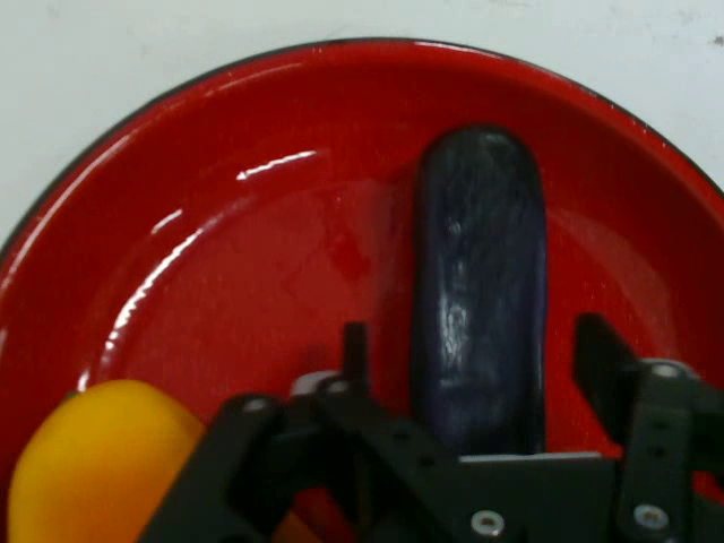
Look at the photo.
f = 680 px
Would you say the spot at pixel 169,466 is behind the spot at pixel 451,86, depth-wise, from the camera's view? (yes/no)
No
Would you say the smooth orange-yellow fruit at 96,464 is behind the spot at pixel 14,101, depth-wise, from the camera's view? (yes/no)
No
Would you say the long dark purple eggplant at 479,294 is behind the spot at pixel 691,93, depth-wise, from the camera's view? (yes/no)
No
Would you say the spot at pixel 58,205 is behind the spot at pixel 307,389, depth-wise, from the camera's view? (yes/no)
Yes
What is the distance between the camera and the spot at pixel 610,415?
16.3 cm
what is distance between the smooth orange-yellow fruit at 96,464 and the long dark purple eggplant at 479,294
10.2 cm
